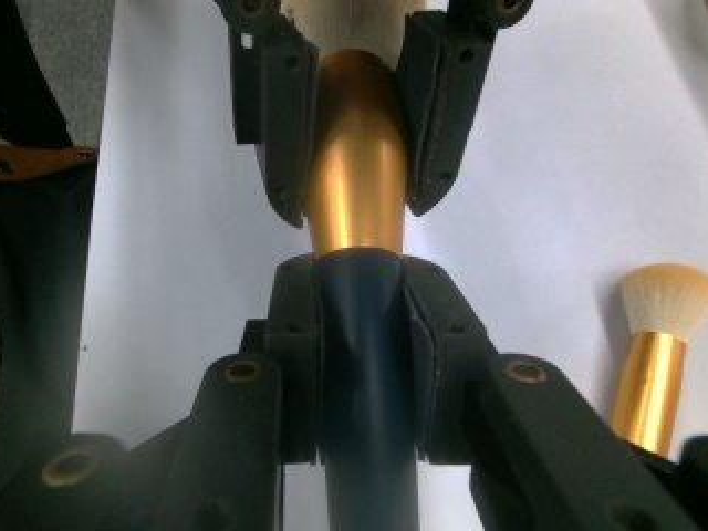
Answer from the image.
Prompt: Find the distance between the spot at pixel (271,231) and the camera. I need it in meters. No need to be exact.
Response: That's 0.20 meters.

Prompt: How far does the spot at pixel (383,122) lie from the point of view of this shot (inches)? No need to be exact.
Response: The depth is 4 inches.

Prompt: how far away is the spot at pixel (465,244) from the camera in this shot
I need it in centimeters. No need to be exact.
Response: 20 centimeters from the camera.

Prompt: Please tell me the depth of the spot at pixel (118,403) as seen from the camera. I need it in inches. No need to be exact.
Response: The spot at pixel (118,403) sits about 7 inches away.

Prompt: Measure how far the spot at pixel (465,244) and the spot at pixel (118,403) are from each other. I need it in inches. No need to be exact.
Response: About 6 inches apart.

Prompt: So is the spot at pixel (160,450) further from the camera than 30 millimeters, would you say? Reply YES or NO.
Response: YES

